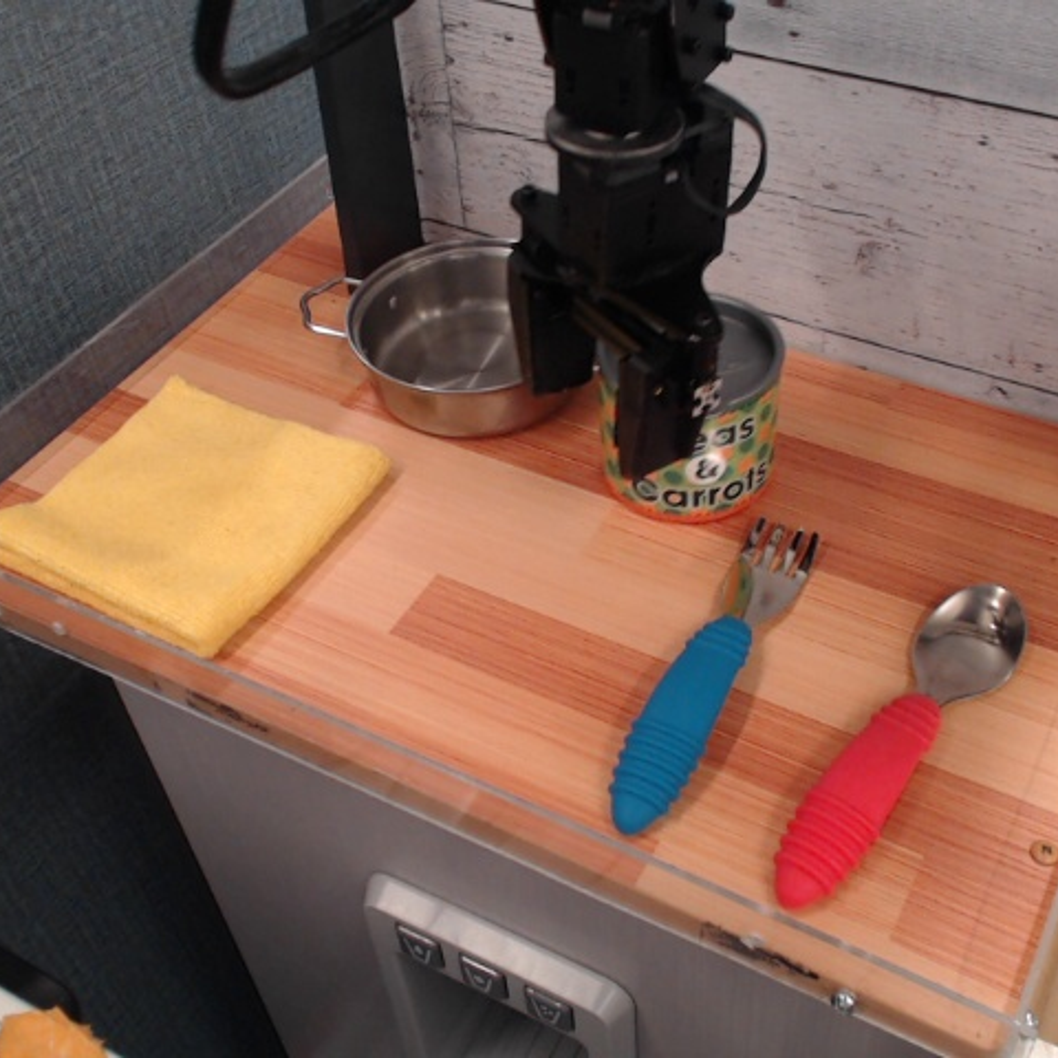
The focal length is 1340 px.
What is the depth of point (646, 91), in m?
0.365
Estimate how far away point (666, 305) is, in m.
0.392
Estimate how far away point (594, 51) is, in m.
0.363
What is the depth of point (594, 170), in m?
0.384
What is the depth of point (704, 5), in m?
0.363
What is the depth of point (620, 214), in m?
0.388
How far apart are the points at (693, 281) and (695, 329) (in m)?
0.026
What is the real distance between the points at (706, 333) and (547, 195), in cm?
9.2
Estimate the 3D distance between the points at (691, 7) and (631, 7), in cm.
1.6
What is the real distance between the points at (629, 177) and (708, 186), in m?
0.032
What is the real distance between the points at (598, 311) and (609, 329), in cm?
0.7
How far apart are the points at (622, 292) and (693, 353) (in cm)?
2.9
